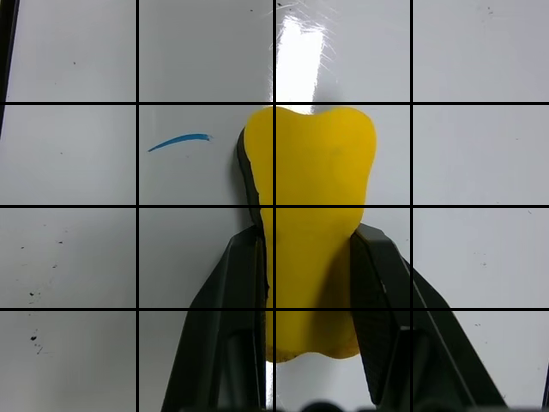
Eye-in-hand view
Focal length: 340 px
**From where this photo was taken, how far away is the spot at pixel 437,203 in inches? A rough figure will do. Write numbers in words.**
Five inches

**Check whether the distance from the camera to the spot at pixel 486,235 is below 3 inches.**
No

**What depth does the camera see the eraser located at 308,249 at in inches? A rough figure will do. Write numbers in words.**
Three inches

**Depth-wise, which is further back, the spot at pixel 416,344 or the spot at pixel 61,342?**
The spot at pixel 61,342

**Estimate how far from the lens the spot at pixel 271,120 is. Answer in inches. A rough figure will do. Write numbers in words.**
Three inches

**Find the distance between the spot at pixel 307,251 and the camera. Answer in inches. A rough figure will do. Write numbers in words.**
Three inches

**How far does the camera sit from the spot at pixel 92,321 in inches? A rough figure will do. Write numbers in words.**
Four inches

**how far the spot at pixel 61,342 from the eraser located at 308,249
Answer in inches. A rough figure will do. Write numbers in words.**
Three inches

